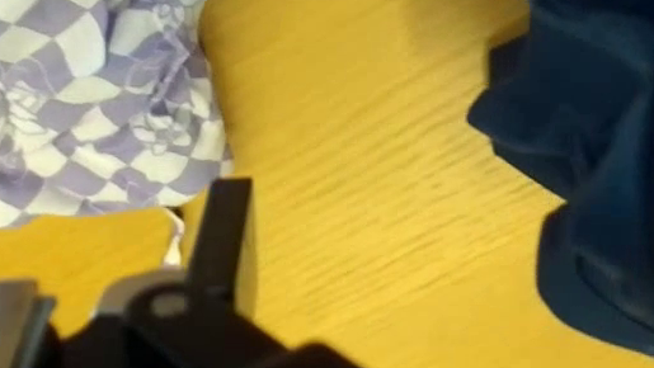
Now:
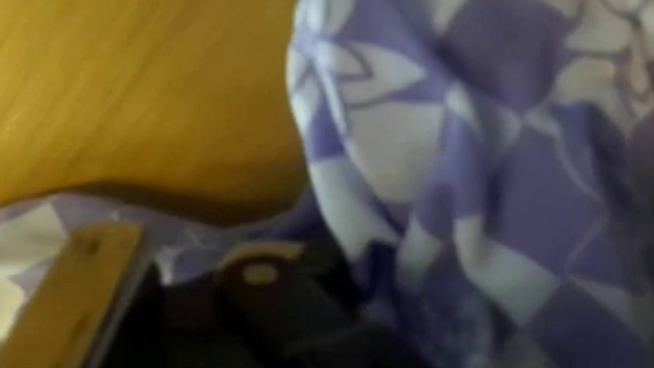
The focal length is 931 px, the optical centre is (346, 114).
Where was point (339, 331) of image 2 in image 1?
on the gripper
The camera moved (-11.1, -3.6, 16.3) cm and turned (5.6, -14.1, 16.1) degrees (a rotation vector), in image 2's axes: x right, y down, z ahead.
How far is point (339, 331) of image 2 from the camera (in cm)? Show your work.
Same point in image 1: it moves with the camera, so can't triangulate
Depth ≈ 10.5 cm
